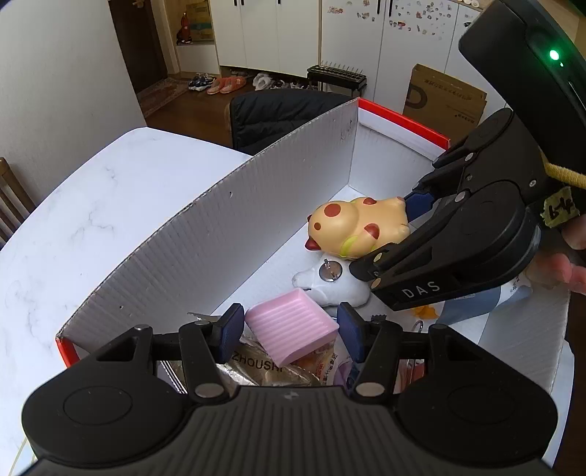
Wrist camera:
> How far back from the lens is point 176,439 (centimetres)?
4.0 cm
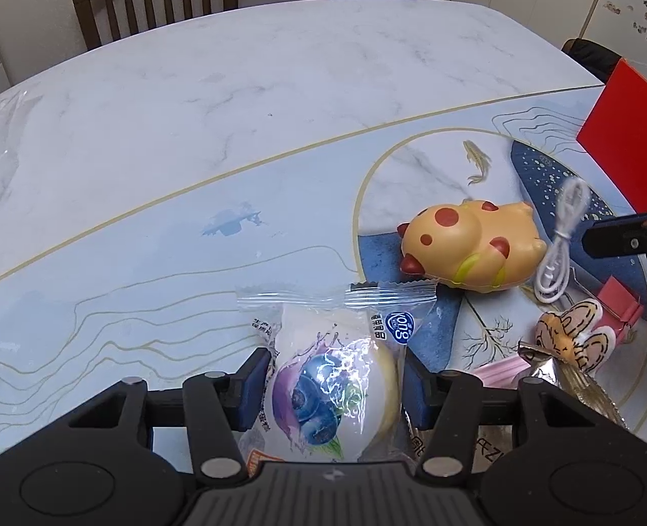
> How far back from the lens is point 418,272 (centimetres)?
19.0 cm
